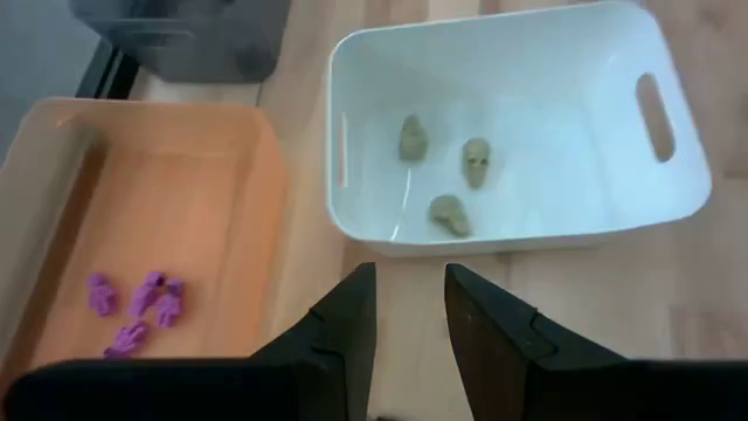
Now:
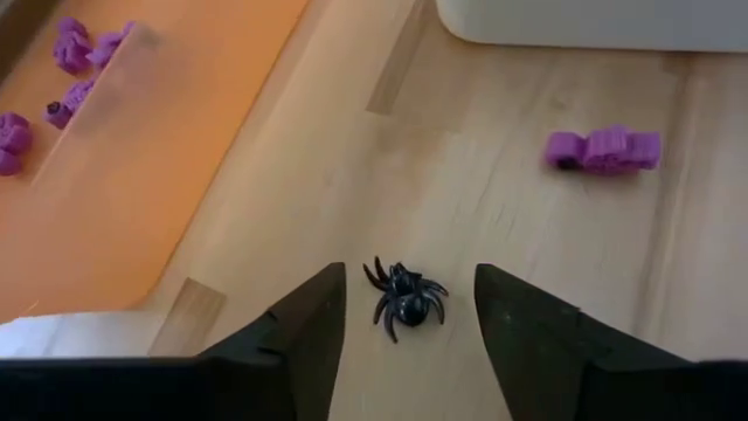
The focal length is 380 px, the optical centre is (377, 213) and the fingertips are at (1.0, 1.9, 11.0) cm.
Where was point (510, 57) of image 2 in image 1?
[414, 263]
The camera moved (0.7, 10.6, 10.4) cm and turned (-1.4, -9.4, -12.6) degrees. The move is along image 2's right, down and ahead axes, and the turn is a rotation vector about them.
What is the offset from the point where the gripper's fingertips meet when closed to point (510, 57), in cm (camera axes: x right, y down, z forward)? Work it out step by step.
Match in image 1: (414, 263)
Lens distortion: small
Corrected for the turn = (414, 263) rotated by (1.4, 9.4, 12.6) degrees = (467, 269)
Parallax in y = 269 - 57 = 212 px
Pixels from centre = 269 - 213 = 56 px
Depth = (focal length * move down - pixels from centre * move ahead) / parallax = (380 * 10.6 - 56 * 10.4) / 212 = (4028 - 582.4) / 212 = 3445.6 / 212 = 16.3 cm
Right of the camera = (x - centre x) * depth / focal length = (510 - 377) * 16.3 / 380 = 5.7 cm
Down from the camera = (y - centre y) * depth / focal length = (57 - 213) * 16.3 / 380 = -6.7 cm
Offset = (right, down, depth) - fingertips = (5.7, -6.7, 16.3) - (1.0, 1.9, 11.0) = (4.7, -8.6, 5.3) cm
If I closed now, would that point be between the fingertips? no
